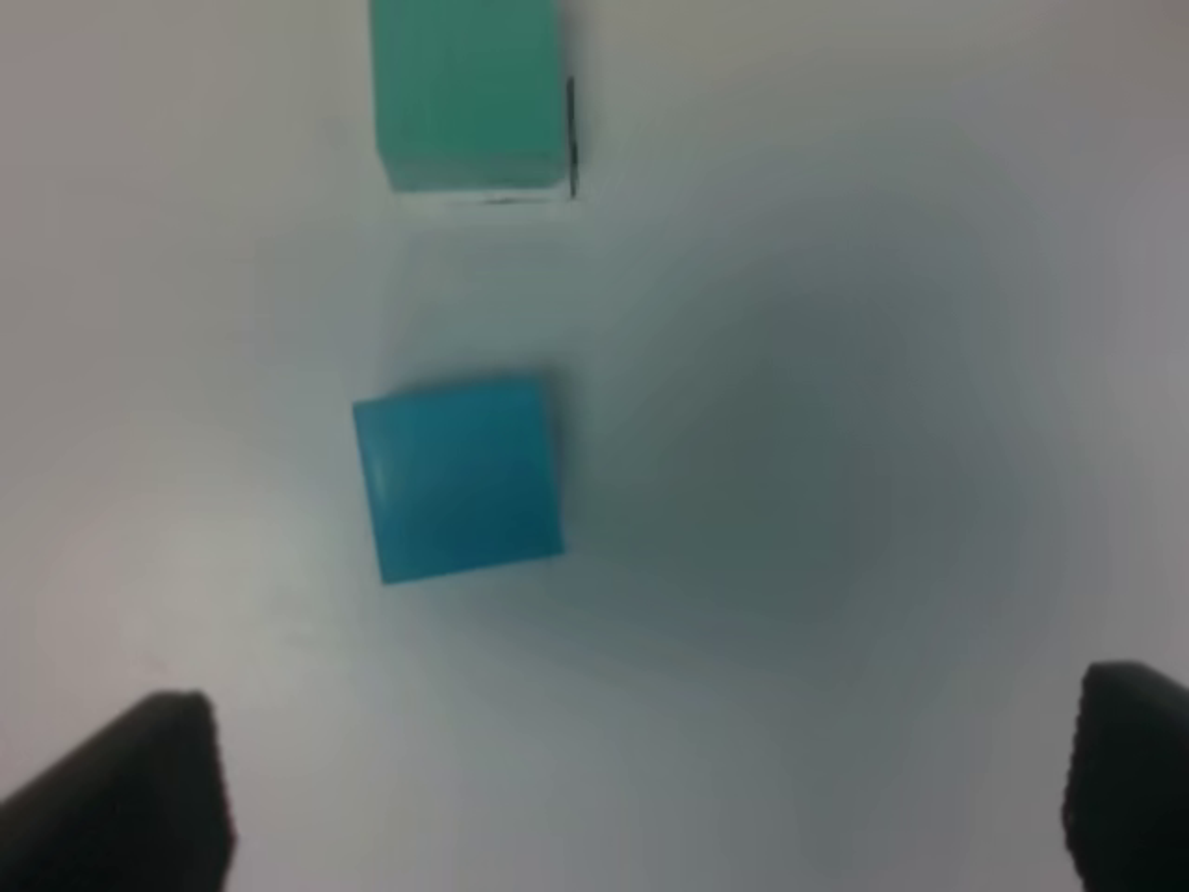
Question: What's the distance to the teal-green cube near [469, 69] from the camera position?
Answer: about 249 mm

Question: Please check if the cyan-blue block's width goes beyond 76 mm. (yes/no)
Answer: no

